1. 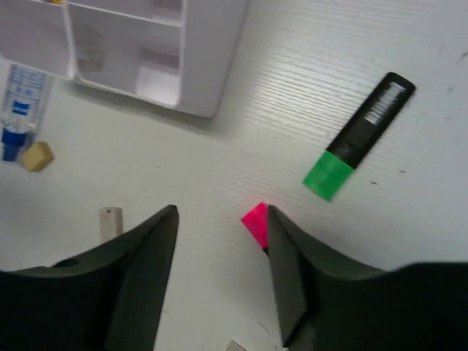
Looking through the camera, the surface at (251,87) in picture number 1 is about 25 centimeters away.
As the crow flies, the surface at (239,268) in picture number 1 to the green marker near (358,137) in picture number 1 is 15 centimeters.
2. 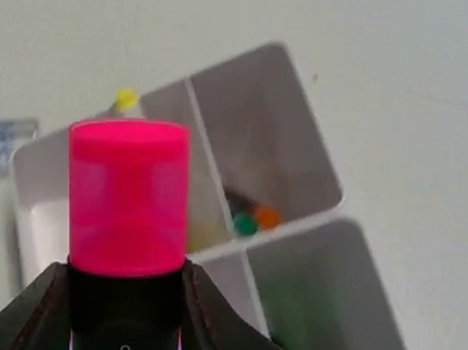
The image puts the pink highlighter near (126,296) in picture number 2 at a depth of 13 centimeters.
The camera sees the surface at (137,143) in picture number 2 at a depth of 12 centimeters.
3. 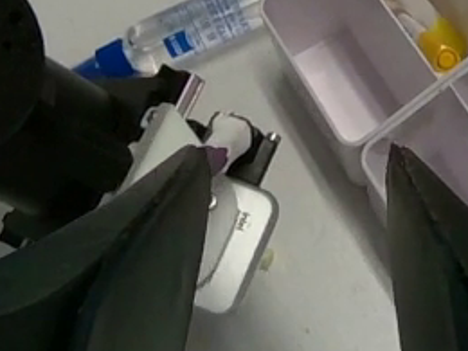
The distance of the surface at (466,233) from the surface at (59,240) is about 6 centimeters.
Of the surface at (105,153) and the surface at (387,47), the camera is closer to the surface at (105,153).
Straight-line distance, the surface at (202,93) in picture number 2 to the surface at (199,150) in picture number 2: 4 centimeters.
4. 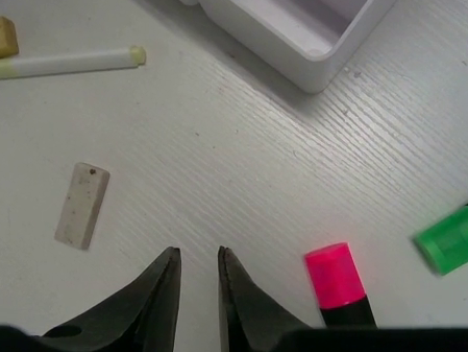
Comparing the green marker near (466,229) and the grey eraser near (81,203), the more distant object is the grey eraser.
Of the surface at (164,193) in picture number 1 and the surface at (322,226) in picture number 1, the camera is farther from the surface at (164,193) in picture number 1.
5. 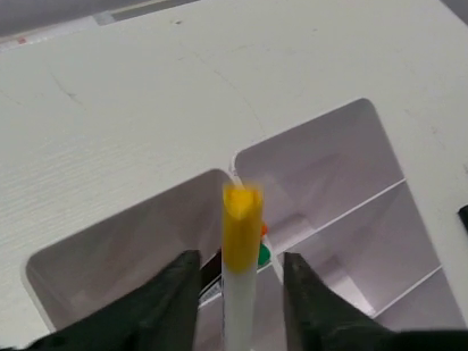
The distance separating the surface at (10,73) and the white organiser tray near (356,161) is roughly 30 centimeters.
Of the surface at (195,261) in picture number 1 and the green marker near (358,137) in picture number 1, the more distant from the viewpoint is the surface at (195,261) in picture number 1.
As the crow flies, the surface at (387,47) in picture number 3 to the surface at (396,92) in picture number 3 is 4 centimeters.
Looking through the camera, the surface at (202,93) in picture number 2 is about 32 centimeters away.
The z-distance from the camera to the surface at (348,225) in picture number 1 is 23 centimeters.
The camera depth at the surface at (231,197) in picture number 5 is 12 centimeters.
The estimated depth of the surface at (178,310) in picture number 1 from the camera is 29 centimeters.
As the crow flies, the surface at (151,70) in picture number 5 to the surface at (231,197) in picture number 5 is 32 centimeters.
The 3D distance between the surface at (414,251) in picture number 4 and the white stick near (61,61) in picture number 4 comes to 25 centimeters.
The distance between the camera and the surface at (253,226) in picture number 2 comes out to 27 centimeters.
